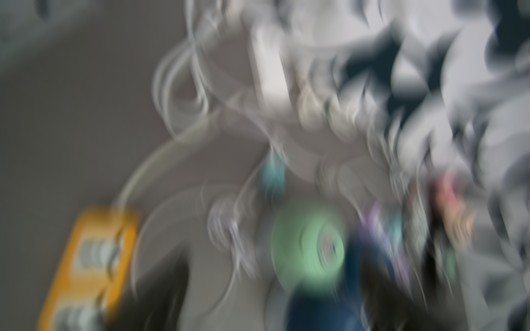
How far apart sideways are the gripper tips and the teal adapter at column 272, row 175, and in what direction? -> 0.4cm to the right
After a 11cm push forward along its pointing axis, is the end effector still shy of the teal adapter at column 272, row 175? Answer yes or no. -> Yes
